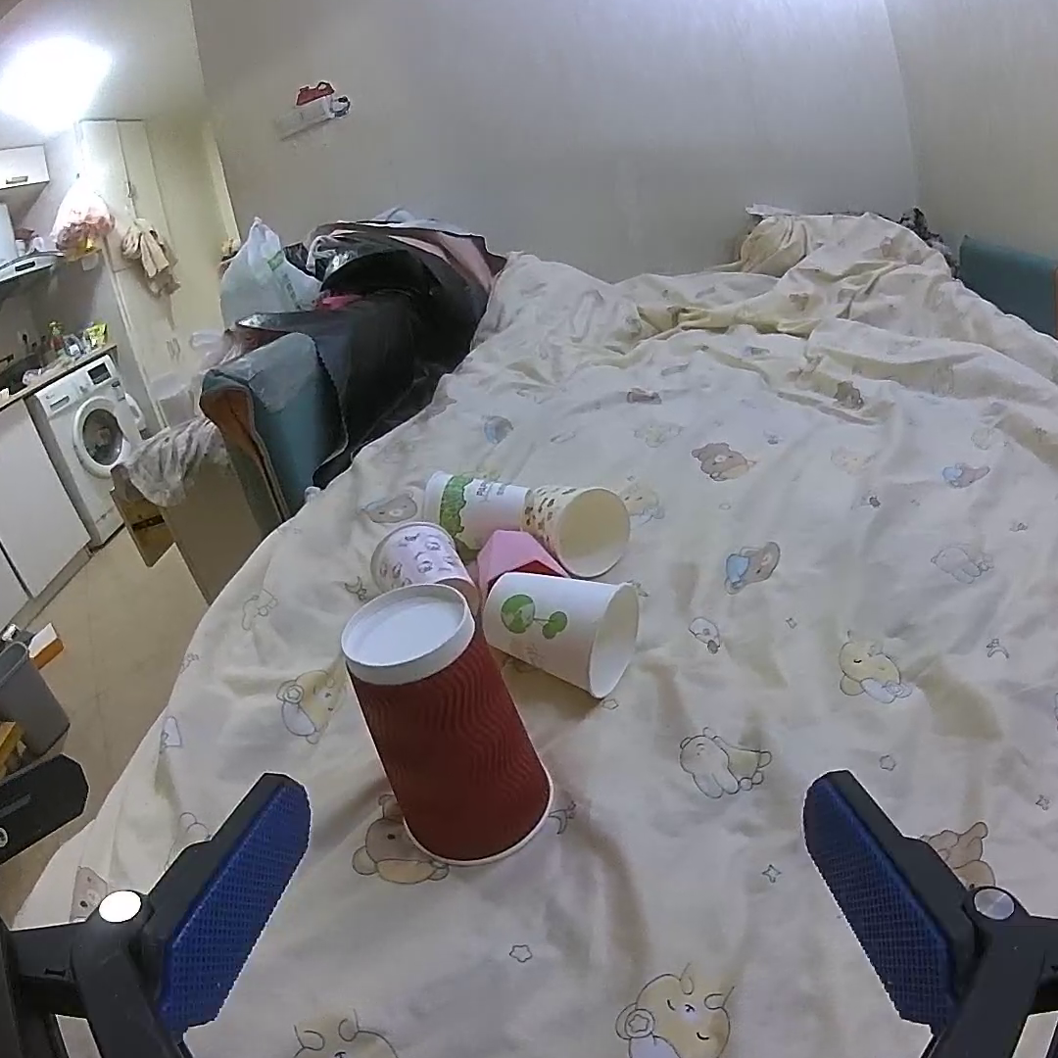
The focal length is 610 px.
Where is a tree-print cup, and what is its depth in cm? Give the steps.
Location: (566, 632)
Edges: (553, 675), (564, 576)
Span in pixels = √((564 - 553)² + (675 - 576)²) = 100 px
True span ≈ 6.1 cm
Distance = focal length × true span / span in pixels = 610 × 6.1 / 100 = 37.2 cm
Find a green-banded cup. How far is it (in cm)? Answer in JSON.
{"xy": [483, 509], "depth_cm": 48.7}
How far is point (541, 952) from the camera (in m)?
0.24
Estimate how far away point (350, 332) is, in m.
0.77
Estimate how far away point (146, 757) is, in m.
0.36
